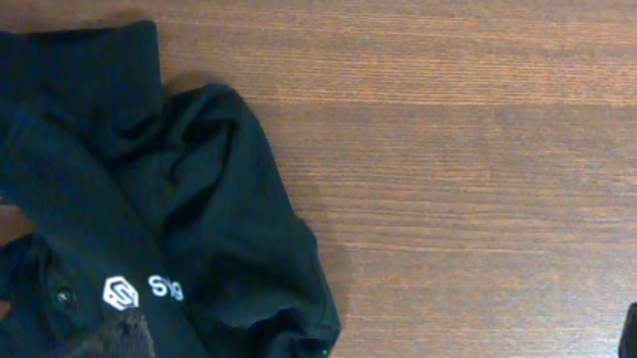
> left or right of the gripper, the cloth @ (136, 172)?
left
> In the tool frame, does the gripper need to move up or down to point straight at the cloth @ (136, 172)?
Down.
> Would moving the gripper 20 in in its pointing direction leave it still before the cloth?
No.
